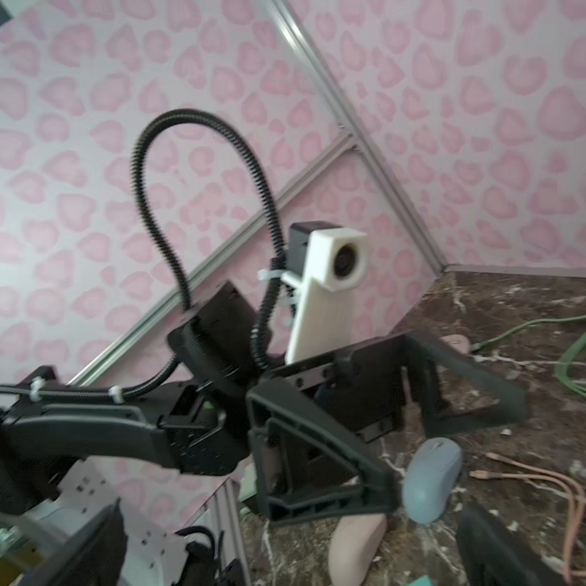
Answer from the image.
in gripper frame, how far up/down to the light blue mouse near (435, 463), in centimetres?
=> down 30.9
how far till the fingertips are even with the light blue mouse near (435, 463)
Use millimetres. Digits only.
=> 250
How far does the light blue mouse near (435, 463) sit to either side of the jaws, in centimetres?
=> right 19.0
